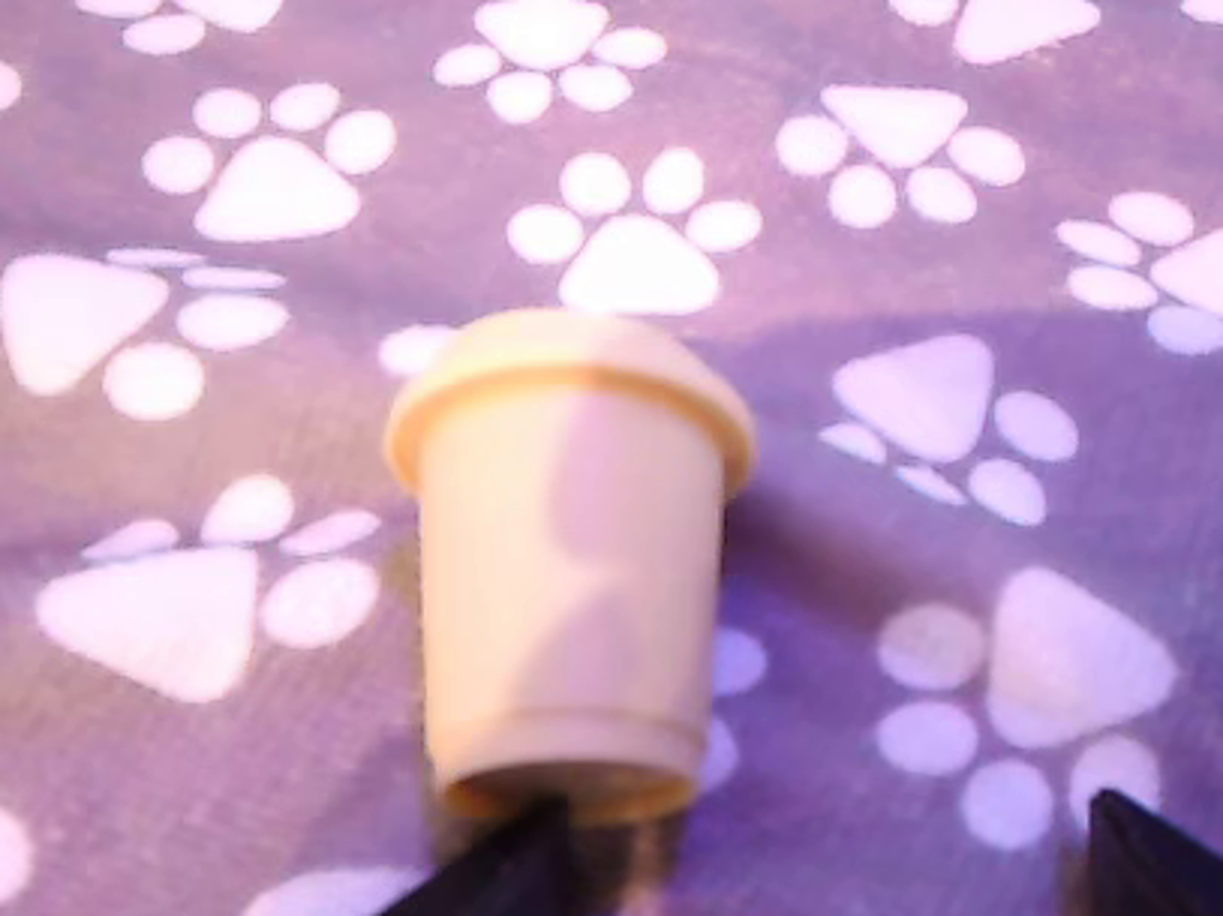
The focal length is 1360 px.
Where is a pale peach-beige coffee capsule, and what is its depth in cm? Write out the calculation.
Position in the image: (569, 451)
Edge pixels: (550, 795), (576, 312)
Apparent span = √((576 - 550)² + (795 - 312)²) = 484 px
Real span ≈ 4.5 cm
Depth = focal length × real span / apparent span = 1360 × 4.5 / 484 = 12.6 cm
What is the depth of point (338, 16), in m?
0.208
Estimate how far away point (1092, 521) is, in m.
0.161
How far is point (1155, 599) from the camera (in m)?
0.152
